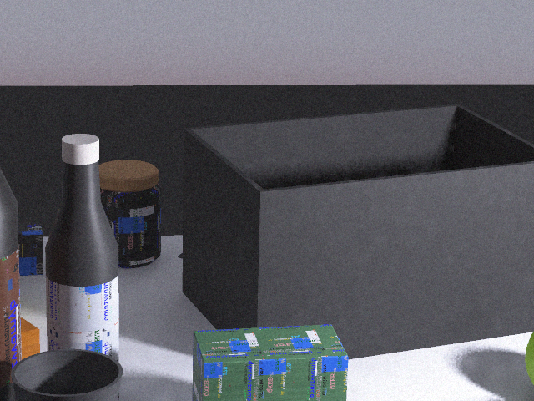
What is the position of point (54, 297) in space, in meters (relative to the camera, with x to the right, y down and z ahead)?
(-0.174, 0.080, 1.309)

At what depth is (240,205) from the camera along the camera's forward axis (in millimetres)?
1412

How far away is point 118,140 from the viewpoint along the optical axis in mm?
5306

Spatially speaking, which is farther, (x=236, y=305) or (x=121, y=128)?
(x=121, y=128)

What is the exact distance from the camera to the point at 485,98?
5.922 metres

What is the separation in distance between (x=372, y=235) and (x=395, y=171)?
229mm

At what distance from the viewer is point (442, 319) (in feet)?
4.845

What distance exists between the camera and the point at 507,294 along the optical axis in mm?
1496

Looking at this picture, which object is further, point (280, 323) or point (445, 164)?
point (445, 164)

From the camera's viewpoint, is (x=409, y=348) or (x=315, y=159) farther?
(x=315, y=159)

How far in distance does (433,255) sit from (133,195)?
13.33 inches

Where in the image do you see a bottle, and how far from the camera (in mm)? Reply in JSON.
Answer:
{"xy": [82, 258], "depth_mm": 1290}

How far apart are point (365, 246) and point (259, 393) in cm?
21.6

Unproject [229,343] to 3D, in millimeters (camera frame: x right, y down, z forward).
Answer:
(-30, 115, 1279)

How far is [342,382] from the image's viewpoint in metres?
1.270

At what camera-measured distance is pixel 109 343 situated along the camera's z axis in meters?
1.327

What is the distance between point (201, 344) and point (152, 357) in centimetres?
17.9

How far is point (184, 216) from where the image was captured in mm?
1562
